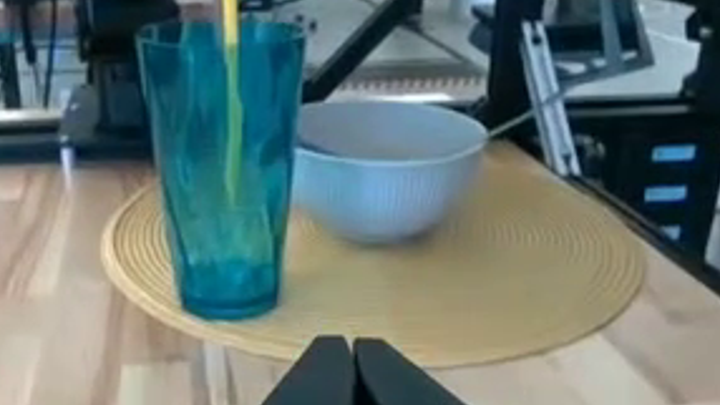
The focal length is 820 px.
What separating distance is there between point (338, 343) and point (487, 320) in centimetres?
39.1

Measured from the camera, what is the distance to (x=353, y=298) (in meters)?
0.51

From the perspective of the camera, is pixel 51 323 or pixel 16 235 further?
pixel 16 235

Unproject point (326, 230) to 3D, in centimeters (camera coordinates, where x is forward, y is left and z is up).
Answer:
(60.0, 2.6, -2.1)

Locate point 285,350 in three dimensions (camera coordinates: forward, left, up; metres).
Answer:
(0.445, 0.042, -0.082)

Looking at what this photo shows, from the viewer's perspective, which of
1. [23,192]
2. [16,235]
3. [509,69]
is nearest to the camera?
[16,235]

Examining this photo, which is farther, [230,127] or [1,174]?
[1,174]

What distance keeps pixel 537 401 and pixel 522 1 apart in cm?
46.0

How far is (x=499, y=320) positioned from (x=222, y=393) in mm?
172

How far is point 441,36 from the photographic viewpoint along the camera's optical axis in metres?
3.77

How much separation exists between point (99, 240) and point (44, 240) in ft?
0.13

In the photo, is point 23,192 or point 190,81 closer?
point 190,81

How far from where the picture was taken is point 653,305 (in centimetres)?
51.0

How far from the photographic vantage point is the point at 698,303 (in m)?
0.52

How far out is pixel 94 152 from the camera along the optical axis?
2.377 ft

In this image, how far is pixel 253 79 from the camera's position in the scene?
0.41 meters

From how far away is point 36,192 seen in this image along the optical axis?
0.66m

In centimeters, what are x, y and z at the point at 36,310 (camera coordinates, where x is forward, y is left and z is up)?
(47.5, 19.6, -6.6)

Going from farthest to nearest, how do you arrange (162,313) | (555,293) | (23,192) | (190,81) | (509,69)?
(509,69) → (23,192) → (555,293) → (162,313) → (190,81)

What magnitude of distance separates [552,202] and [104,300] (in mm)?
359

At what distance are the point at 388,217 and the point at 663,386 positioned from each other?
0.658ft

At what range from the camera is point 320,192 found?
21.33 inches

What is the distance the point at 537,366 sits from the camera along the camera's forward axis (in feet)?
1.45
